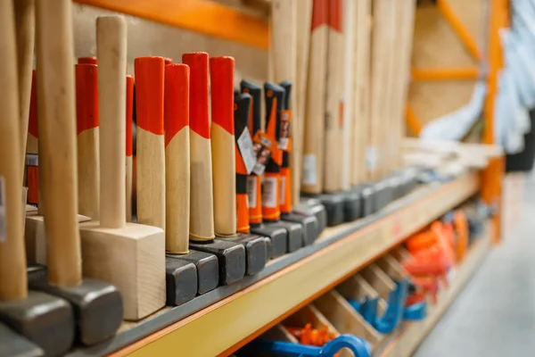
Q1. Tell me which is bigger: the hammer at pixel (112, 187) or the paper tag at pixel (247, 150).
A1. Looks like the hammer.

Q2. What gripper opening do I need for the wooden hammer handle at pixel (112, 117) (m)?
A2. roughly 0.029 m

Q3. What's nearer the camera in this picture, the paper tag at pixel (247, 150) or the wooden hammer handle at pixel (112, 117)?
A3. The wooden hammer handle sits closer.

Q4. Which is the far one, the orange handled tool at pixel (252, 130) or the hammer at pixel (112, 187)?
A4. Looks like the orange handled tool.

